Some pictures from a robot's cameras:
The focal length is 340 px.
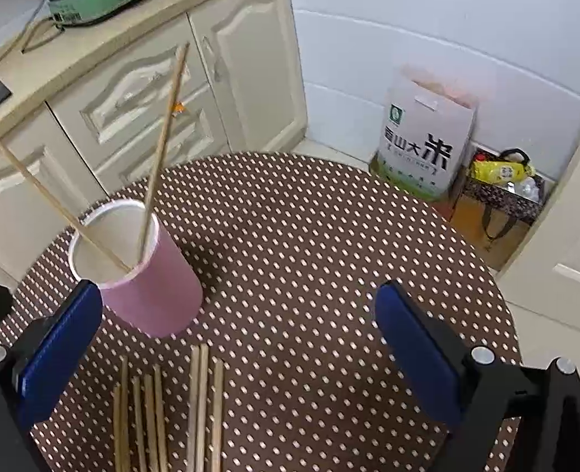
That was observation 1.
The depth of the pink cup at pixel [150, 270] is 8.7 inches.
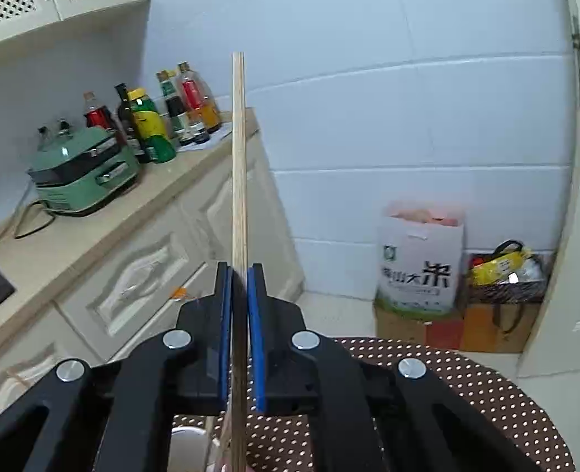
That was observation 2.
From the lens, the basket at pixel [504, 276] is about 33.9 inches away.
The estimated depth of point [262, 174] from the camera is 43.4 inches.
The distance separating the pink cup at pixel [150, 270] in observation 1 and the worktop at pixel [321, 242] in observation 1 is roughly 6.7 inches.
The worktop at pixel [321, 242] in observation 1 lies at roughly 13.1 inches from the camera.
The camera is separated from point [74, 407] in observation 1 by 9.9 inches.
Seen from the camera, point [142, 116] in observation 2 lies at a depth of 33.8 inches.
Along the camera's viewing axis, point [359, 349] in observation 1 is 10.7 inches out.
